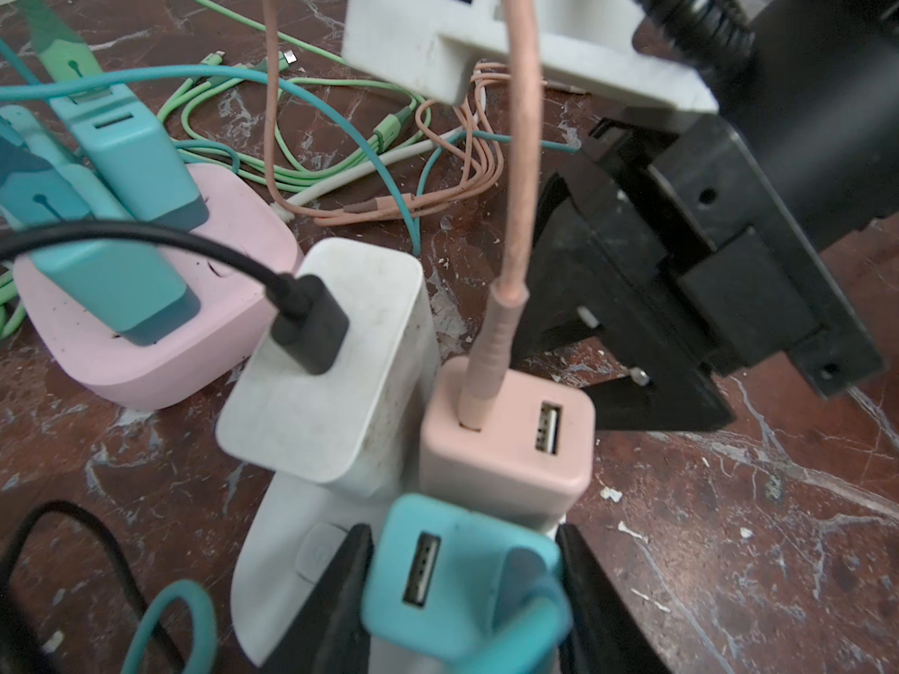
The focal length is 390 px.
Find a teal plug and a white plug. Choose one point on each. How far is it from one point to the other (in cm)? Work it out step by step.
Teal plug: pixel (465, 597), depth ≈ 7.8 cm
White plug: pixel (330, 429), depth ≈ 8.2 cm
Offset in the image plane ≈ 4.2 cm
Depth offset = 8.2 - 7.8 = 0.4 cm
Distance = √(offset in the image plane² + depth offset²) = √(4.2² + 0.4²) = 4.2 cm
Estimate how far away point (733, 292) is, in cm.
7.7
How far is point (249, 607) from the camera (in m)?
0.11
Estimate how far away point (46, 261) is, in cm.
11.1
